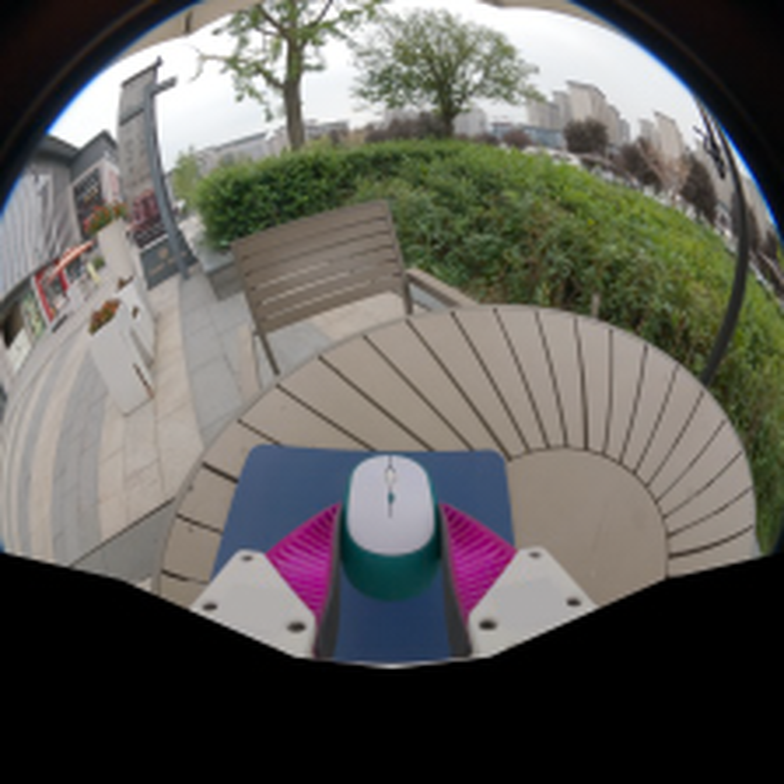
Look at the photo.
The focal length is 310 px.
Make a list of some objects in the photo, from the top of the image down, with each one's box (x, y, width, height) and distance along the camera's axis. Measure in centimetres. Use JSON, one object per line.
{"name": "gray sign post", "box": [119, 77, 77, 203], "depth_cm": 312.3}
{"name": "brown slatted chair", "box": [231, 200, 241, 174], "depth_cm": 76.1}
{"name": "blue mouse pad", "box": [214, 444, 300, 221], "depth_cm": 26.7}

